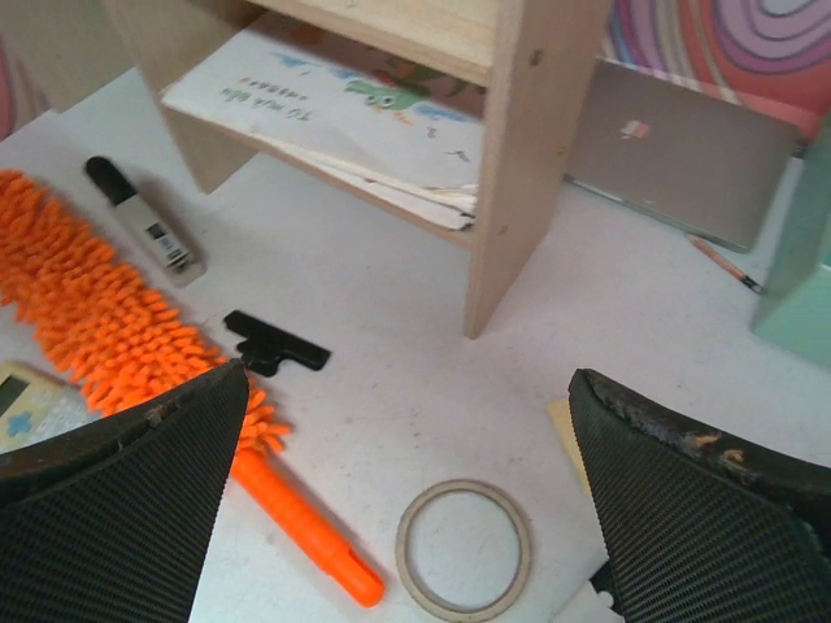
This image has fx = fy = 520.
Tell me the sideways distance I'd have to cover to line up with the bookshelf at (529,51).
5.4 cm to the right.
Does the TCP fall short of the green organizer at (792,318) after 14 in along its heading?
No.
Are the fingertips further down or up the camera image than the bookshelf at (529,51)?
Down.
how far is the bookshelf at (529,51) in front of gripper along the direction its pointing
About 17.0 cm.
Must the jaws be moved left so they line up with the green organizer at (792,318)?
No.
